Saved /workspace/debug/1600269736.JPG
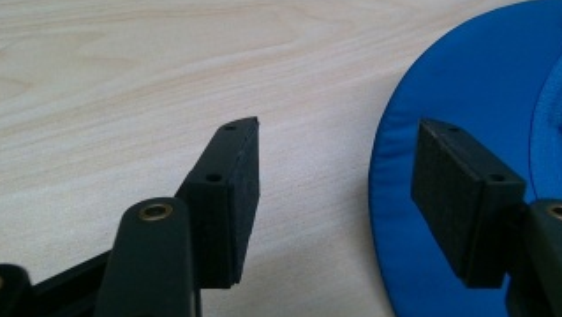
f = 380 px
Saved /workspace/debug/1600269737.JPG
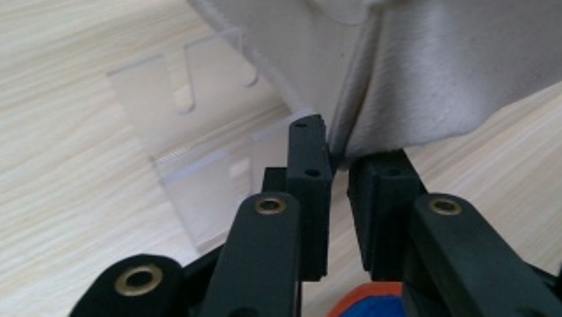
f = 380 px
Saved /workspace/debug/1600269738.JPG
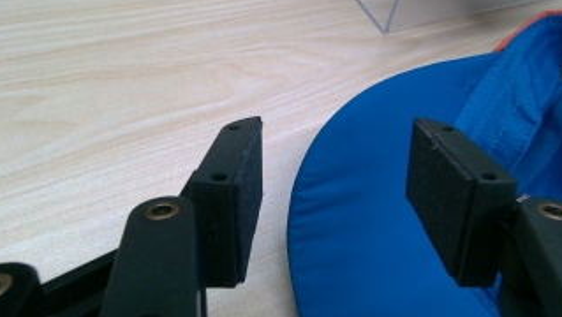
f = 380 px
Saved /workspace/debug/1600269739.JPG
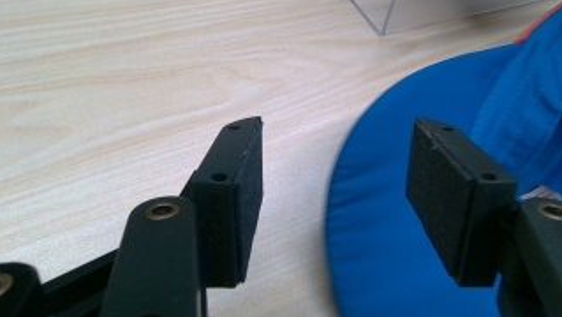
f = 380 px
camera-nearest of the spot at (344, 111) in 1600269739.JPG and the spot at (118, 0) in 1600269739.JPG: spot at (344, 111) in 1600269739.JPG
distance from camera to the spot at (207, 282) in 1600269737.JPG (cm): 7.2
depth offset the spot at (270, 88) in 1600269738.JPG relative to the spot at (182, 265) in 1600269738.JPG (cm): 14.1
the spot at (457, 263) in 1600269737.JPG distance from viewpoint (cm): 5.8
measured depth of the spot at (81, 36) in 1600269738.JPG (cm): 21.2
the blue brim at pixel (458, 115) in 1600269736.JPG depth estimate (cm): 12.9
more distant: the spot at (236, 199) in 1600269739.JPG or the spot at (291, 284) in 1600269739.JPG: spot at (291, 284) in 1600269739.JPG
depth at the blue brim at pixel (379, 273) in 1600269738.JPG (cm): 14.4
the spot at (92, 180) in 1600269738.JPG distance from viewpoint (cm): 16.6
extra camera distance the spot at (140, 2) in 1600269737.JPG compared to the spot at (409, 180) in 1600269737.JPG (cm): 23.2
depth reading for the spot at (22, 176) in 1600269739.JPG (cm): 16.5
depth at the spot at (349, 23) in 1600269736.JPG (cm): 18.9
